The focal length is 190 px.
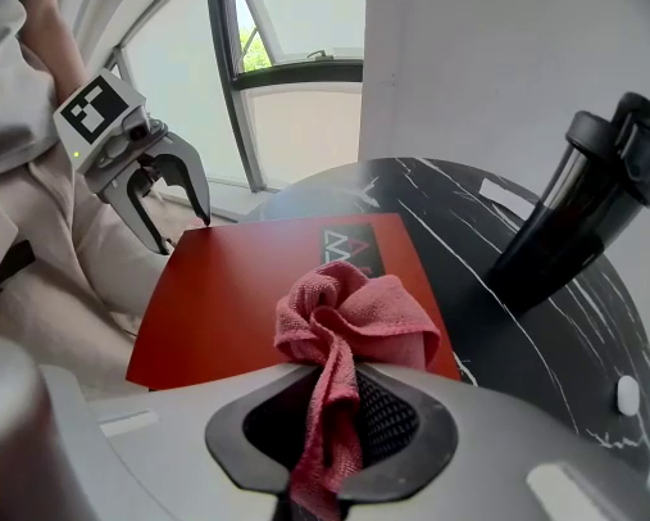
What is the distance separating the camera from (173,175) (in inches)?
7.85

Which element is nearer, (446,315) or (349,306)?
(349,306)

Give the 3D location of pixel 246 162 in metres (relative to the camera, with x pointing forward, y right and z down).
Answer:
(1.297, -0.582, -0.722)

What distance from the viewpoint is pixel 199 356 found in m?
0.119

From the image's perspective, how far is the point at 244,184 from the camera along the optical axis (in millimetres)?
1583

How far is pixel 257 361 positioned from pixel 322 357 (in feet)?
0.165

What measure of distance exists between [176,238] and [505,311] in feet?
6.122

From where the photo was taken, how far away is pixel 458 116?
1.400 feet

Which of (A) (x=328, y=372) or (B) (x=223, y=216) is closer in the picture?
(A) (x=328, y=372)

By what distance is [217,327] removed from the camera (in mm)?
134

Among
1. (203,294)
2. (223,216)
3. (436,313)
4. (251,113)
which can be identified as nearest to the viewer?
(436,313)

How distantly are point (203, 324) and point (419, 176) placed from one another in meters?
0.400

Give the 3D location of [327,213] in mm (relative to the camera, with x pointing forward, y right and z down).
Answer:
(266, 3, -65)

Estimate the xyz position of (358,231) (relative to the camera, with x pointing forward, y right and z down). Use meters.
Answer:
(0.188, 0.033, -0.029)

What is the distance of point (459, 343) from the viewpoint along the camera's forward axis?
14.4 cm

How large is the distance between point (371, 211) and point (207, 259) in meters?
0.214

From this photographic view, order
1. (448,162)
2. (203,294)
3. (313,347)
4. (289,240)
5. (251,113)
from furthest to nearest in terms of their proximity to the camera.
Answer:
1. (251,113)
2. (448,162)
3. (289,240)
4. (203,294)
5. (313,347)

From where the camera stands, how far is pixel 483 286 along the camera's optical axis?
0.580 feet

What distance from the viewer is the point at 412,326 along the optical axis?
0.100 m

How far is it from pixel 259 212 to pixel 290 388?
256 mm

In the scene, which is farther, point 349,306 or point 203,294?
point 203,294

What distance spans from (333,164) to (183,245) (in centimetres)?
112.7

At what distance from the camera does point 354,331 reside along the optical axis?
0.337 ft
